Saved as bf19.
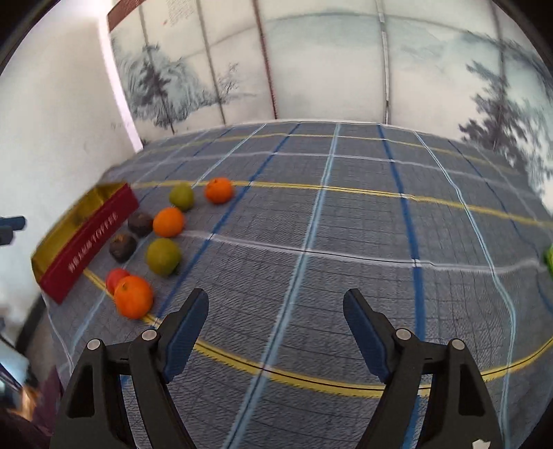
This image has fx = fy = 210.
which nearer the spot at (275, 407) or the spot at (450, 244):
spot at (275, 407)
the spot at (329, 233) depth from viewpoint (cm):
20.6
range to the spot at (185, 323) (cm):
7.8
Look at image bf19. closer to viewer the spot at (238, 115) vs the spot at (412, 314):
spot at (412, 314)
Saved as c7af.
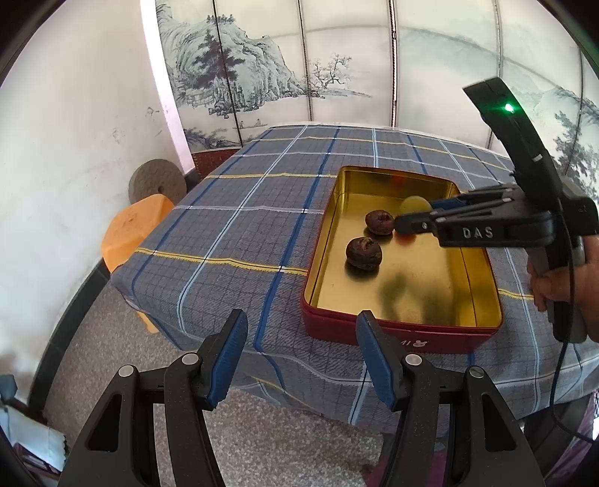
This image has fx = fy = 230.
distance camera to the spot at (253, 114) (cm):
120.9
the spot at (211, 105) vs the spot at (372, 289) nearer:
spot at (372, 289)
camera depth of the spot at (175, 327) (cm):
24.5
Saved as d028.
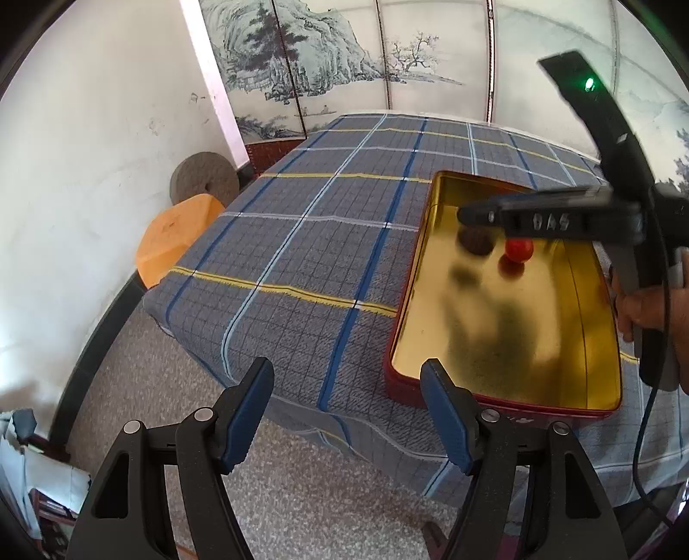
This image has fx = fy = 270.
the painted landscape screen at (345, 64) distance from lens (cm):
89.3
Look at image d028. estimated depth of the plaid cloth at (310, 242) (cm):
28.4
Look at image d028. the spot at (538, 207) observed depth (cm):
10.1
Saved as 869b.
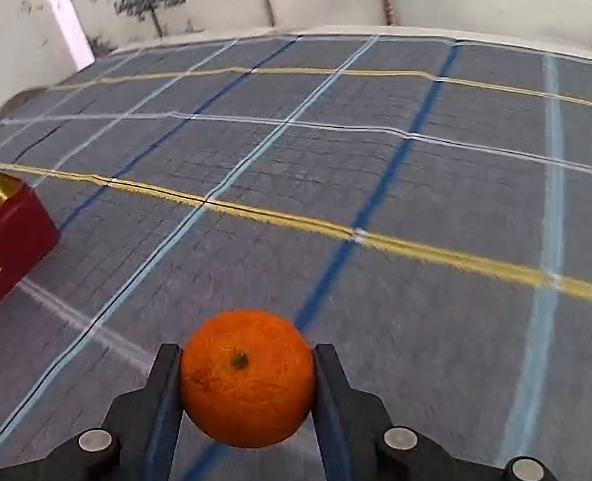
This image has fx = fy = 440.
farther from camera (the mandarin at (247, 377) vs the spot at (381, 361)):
spot at (381, 361)
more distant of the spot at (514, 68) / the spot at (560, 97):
spot at (514, 68)
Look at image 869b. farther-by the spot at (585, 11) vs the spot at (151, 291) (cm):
35.4
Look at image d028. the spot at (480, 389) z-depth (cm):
16.7
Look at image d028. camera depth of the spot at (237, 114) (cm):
127.7
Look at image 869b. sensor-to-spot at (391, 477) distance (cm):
7.1
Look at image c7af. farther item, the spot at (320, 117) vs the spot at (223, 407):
spot at (320, 117)
